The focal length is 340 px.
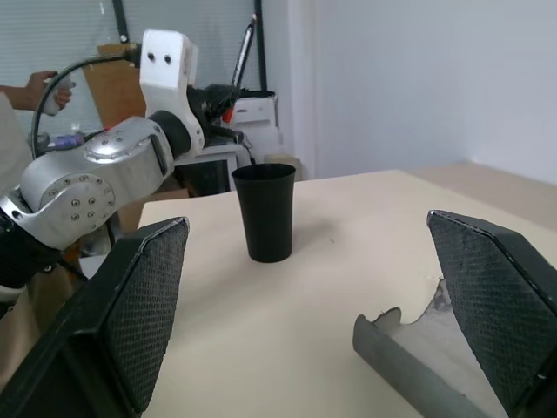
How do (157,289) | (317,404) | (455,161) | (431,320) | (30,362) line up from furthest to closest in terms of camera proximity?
(455,161) → (431,320) → (317,404) → (157,289) → (30,362)

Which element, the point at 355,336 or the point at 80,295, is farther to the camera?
the point at 355,336

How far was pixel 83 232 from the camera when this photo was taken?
0.264m

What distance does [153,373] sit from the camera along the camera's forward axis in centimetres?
7.2

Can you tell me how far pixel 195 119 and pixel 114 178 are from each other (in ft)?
0.313

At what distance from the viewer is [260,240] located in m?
0.422

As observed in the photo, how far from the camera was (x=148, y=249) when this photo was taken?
0.073 meters

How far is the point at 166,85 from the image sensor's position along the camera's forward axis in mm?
294

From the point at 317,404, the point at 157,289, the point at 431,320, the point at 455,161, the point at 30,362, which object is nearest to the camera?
the point at 30,362

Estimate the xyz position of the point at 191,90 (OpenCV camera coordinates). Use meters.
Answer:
(-0.076, -0.109, 0.317)

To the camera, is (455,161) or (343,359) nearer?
(343,359)

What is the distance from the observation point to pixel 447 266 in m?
0.091

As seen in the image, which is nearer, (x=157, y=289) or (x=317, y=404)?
(x=157, y=289)

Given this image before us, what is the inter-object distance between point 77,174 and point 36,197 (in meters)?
0.031

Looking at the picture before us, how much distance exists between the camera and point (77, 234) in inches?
10.29

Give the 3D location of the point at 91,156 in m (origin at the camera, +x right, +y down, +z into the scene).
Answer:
(-0.138, -0.039, 0.258)

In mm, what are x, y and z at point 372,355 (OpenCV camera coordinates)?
(77, 116, 267)

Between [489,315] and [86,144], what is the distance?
11.25 inches

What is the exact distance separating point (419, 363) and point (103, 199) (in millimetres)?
256

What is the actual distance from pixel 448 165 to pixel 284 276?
1.876 ft

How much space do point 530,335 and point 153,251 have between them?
0.075 metres

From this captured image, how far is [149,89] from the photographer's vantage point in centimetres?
30.2

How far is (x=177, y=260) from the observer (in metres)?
0.089
